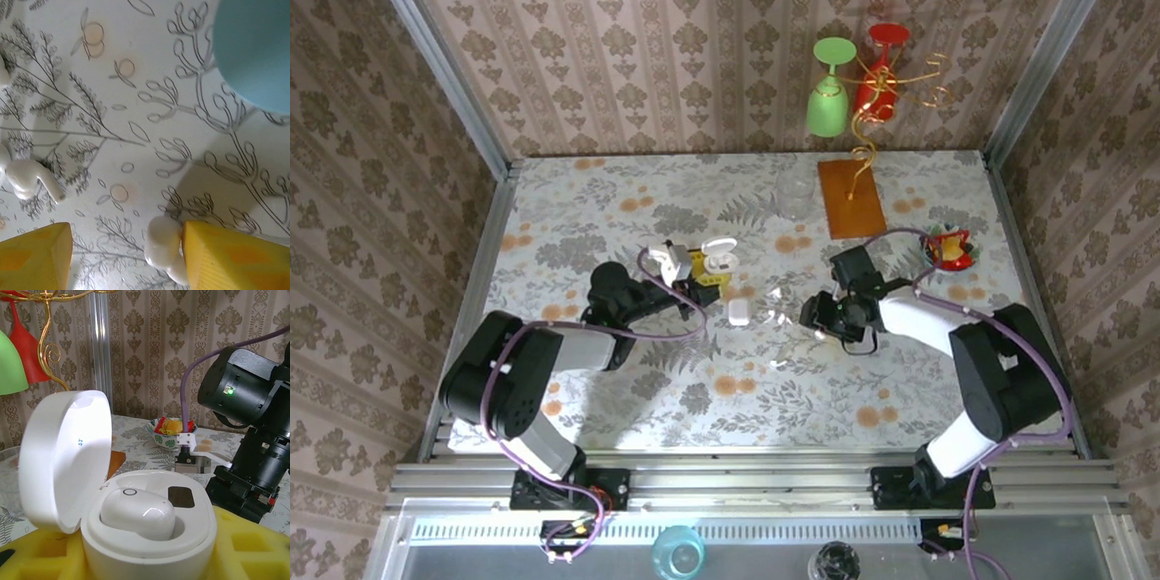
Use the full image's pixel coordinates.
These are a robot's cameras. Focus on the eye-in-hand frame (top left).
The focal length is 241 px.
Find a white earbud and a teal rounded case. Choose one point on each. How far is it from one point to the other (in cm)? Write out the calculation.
White earbud: at (162, 247), depth ≈ 9.3 cm
Teal rounded case: at (270, 49), depth ≈ 5.4 cm
Offset across the image ≈ 6.5 cm
Depth offset = 9.3 − 5.4 = 3.9 cm
Distance = √(offset across the image² + depth offset²) = √(6.5² + 3.9²) = 7.6 cm
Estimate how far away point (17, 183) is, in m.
0.119
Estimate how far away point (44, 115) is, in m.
0.119
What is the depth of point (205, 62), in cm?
8.3
